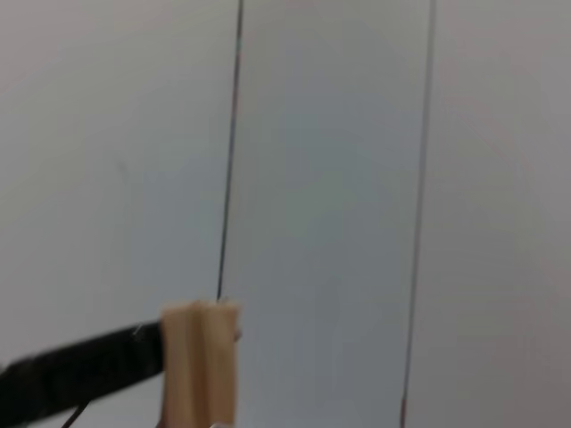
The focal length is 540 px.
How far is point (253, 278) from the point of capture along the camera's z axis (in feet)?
2.502

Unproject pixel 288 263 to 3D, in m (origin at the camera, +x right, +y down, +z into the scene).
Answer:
(-0.004, 0.062, 0.693)

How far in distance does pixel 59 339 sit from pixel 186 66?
423 mm

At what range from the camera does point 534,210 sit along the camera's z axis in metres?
0.418

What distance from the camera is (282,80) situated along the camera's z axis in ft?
2.428

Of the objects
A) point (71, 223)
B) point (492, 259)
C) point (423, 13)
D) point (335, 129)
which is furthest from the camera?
point (71, 223)

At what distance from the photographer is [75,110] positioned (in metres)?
0.730

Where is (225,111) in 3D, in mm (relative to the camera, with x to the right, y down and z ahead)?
(-102, -160, 835)

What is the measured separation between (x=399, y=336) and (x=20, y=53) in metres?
0.578

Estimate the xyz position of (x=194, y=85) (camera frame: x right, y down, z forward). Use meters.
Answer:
(-0.146, -0.195, 0.810)

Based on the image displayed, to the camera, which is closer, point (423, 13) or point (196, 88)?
point (423, 13)

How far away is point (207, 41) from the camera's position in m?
0.816

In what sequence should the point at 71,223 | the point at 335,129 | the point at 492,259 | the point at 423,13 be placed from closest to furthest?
the point at 492,259 → the point at 423,13 → the point at 335,129 → the point at 71,223

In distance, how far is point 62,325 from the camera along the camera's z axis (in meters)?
0.735

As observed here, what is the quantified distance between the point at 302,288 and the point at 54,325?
1.120 feet

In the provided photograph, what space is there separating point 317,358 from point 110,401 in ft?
1.104

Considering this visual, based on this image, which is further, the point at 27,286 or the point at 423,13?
the point at 27,286

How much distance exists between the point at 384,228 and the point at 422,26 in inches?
7.97

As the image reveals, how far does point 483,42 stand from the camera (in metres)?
0.470

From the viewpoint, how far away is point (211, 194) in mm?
832

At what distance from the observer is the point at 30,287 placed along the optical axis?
713mm

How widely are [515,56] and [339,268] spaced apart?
28.2 cm

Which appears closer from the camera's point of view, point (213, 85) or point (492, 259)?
point (492, 259)
